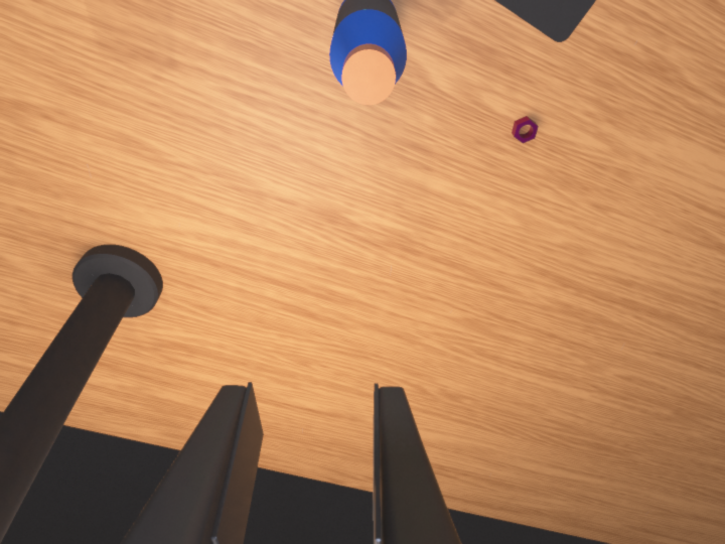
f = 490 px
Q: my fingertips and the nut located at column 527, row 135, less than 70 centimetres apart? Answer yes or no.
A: yes
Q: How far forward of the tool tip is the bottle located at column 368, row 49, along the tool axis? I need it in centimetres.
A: 22.4 centimetres
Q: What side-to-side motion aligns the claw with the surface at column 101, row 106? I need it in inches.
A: left: 8.9 inches
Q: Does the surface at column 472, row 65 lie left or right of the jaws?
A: right
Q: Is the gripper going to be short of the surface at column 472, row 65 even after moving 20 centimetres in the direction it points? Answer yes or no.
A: yes
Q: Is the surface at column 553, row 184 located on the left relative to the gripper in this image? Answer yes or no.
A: no
